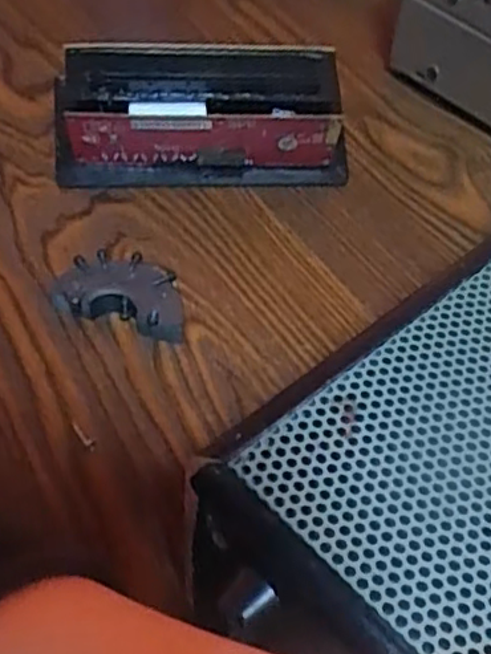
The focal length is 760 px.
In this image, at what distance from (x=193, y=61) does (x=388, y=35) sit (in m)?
0.160

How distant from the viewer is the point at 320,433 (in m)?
0.199

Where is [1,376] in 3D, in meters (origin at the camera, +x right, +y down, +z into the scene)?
(-0.107, 0.022, 0.339)

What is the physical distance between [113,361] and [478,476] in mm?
185

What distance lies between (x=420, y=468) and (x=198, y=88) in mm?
235

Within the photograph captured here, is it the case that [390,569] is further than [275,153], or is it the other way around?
[275,153]

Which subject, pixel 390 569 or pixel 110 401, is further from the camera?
pixel 110 401

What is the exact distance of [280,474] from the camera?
191 mm

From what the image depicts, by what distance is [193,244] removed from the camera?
1.237 ft

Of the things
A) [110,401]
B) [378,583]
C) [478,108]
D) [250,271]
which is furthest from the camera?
[478,108]

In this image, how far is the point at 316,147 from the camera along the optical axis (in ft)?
1.282

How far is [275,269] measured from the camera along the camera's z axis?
370 millimetres

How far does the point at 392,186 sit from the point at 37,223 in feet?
0.604

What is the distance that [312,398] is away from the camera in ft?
0.671

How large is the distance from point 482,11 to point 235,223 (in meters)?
0.169

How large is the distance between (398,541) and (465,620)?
23mm

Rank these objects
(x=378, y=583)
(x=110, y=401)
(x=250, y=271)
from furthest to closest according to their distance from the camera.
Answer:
(x=250, y=271) > (x=110, y=401) > (x=378, y=583)

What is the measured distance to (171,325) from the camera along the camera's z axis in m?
0.336

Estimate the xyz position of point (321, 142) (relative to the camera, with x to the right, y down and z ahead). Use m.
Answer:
(0.039, -0.092, 0.387)

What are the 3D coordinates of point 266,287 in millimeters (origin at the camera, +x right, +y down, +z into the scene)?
(10, -19, 364)

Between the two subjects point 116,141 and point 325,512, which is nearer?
point 325,512

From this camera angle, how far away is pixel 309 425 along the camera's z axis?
7.89 inches

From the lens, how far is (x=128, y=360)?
0.333 metres
